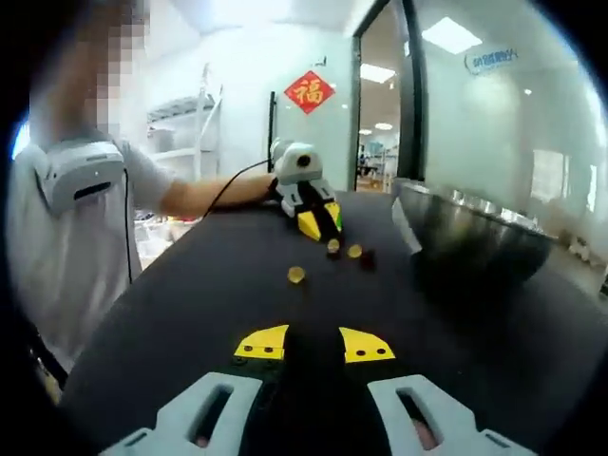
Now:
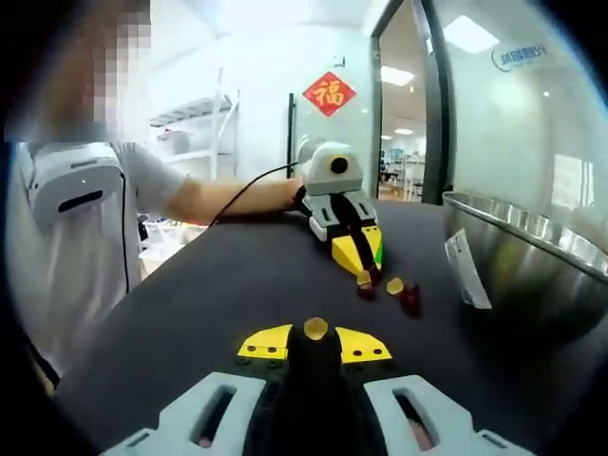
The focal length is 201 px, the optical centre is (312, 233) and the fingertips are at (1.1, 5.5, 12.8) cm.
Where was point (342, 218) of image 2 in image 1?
[307, 200]
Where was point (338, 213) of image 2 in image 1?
[304, 196]
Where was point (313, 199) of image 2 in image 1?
[284, 188]
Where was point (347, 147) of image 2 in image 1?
[310, 147]
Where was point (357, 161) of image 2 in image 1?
[319, 157]
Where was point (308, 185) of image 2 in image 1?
[280, 177]
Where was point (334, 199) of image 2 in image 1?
[301, 186]
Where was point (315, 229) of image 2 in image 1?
[286, 209]
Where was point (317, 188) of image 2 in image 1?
[287, 179]
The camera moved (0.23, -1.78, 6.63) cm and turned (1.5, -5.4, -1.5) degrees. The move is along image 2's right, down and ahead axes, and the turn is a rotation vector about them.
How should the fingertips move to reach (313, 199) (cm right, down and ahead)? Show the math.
In image 1: (284, 188)
Lens distortion: small
With the camera's turn undone = (284, 188) rotated by (-1.5, 5.4, 1.5) degrees = (304, 193)
Disparity in x = 304 − 313 = -9 px, too small to triangulate
Estimated depth ≈ 26.6 cm
Right of the camera ≈ 0.0 cm
Down from the camera ≈ -4.4 cm
From the fingertips = (right, down, depth) − fingertips = (0.0, -4.4, 26.6) − (1.1, 5.5, 12.8) = (-1.1, -9.9, 13.8) cm
Between the fingers? no
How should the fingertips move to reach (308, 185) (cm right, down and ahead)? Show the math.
In image 1: (280, 177)
Lens distortion: small
With the camera's turn undone = (280, 177) rotated by (-1.5, 5.4, 1.5) degrees = (301, 183)
Disparity in x = 301 − 308 = -7 px, too small to triangulate
Estimated depth ≈ 26.4 cm
Right of the camera = (x − centre x) × depth ÷ focal length = (308 − 312) × 26.4 ÷ 201 = -0.5 cm
Down from the camera = (y − centre y) × depth ÷ focal length = (185 − 233) × 26.4 ÷ 201 = -6.3 cm
From the fingertips = (right, down, depth) − fingertips = (-0.5, -6.3, 26.4) − (1.1, 5.5, 12.8) = (-1.6, -11.8, 13.6) cm
Between the fingers? no
